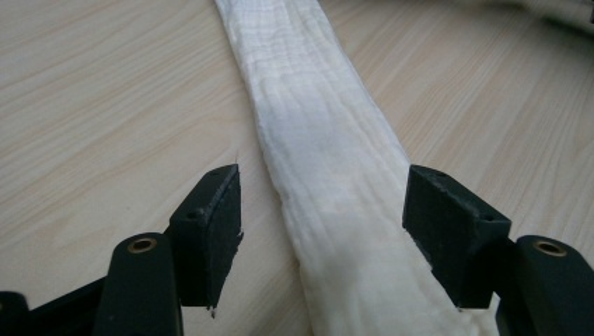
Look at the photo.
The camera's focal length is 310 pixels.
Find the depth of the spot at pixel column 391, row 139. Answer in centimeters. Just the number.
18.5
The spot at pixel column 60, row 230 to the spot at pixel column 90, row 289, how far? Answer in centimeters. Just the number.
11.4
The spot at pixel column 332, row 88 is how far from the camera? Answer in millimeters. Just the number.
205
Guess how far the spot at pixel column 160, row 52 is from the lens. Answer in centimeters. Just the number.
21.7
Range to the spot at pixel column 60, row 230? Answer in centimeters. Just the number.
14.8
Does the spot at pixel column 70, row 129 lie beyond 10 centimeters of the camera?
yes
